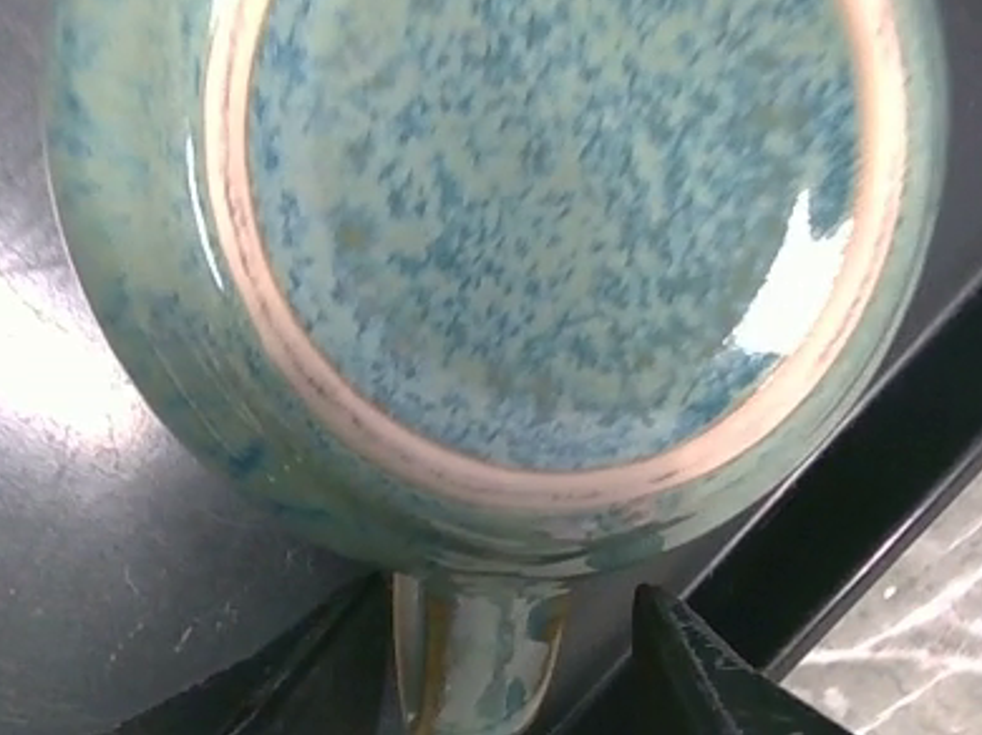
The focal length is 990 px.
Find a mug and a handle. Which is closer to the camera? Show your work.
Mug: at (497, 202), depth ≈ 8.6 cm
Handle: at (477, 668), depth ≈ 14.7 cm
Compare the depths: 8.6 < 14.7
Answer: mug
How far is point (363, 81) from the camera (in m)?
0.08
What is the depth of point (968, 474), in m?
0.19
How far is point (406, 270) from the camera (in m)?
0.09
